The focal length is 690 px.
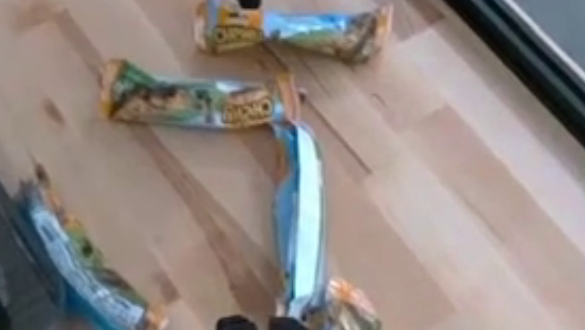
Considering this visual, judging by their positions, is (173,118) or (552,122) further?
(552,122)

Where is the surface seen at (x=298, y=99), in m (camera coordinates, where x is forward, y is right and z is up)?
(0.471, 0.002, 0.043)

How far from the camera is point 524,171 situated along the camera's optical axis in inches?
18.25

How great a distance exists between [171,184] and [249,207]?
5.2 centimetres

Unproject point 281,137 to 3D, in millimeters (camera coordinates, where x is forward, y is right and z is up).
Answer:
(435, -8, 16)

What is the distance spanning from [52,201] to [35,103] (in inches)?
3.43

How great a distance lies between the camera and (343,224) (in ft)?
1.422

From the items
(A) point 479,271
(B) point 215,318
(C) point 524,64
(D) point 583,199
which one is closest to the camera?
(B) point 215,318

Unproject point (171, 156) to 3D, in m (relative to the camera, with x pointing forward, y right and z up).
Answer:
(0.443, -0.079, 0.005)

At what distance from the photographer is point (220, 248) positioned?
0.418 metres

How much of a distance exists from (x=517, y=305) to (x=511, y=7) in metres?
0.204

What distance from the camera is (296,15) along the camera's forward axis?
47.2 cm

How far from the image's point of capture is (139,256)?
410 mm

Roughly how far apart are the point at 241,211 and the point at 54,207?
0.114 meters

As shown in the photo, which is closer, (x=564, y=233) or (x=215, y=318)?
(x=215, y=318)

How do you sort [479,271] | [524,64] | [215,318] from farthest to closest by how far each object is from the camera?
[524,64] > [479,271] > [215,318]

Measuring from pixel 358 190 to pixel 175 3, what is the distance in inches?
7.39

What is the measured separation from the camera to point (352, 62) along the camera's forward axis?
1.601 ft

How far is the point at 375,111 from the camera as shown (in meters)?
0.473

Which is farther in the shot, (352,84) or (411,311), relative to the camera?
(352,84)

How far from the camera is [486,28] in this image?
0.504 metres

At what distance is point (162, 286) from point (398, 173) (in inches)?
6.53

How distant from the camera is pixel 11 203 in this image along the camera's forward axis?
38.8cm
